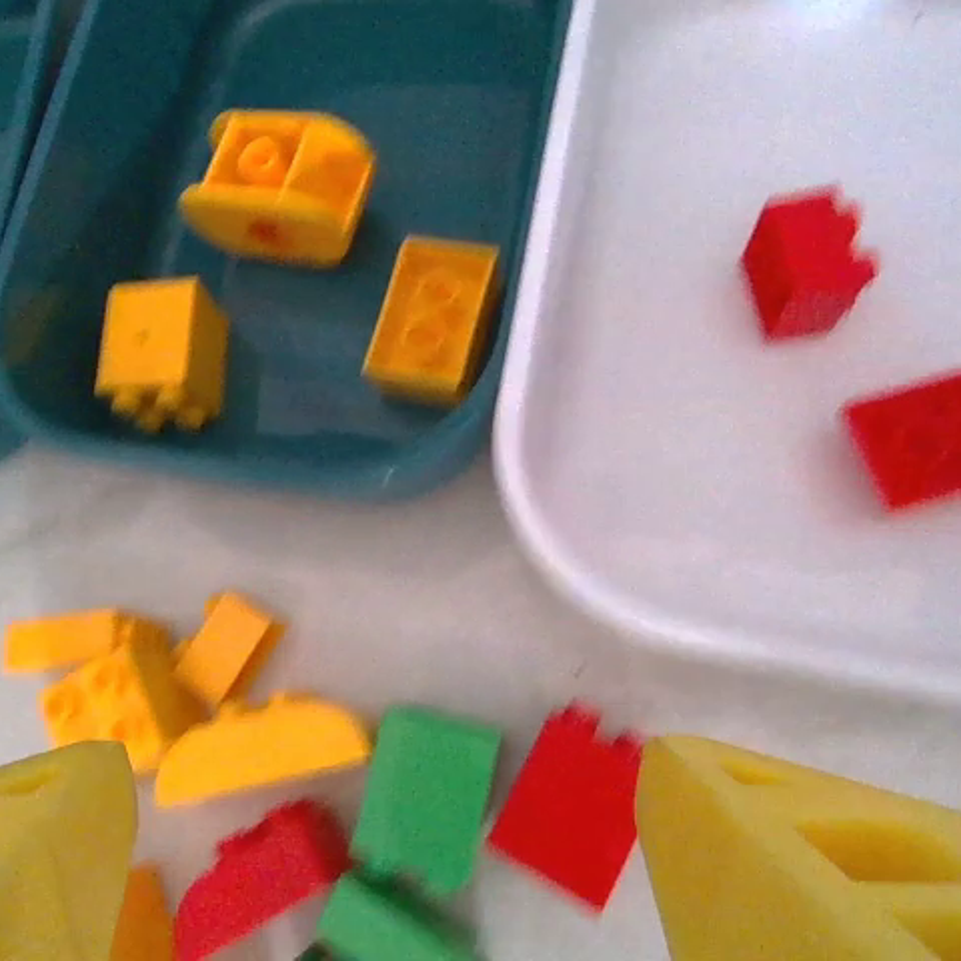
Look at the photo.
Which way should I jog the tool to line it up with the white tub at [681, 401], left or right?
Right.
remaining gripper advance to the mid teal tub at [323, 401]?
Approximately 19.0cm.
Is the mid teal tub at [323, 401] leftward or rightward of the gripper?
Left.
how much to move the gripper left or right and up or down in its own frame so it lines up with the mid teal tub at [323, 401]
1.9cm to the left, 2.3cm down.
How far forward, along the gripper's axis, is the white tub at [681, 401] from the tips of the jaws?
Approximately 16.3cm.
